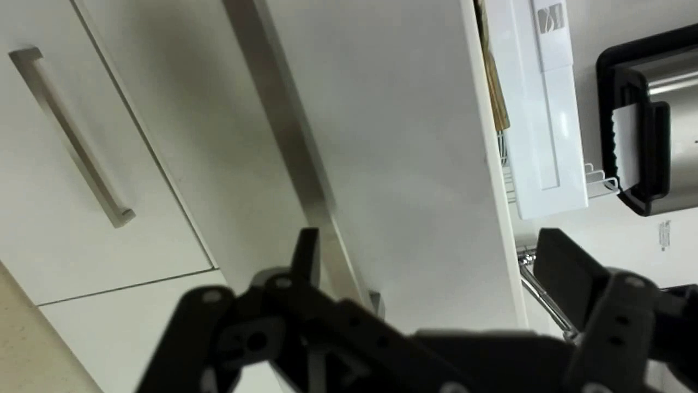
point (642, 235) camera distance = 116.0 cm
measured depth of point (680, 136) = 84.6 cm
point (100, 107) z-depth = 51.4 cm
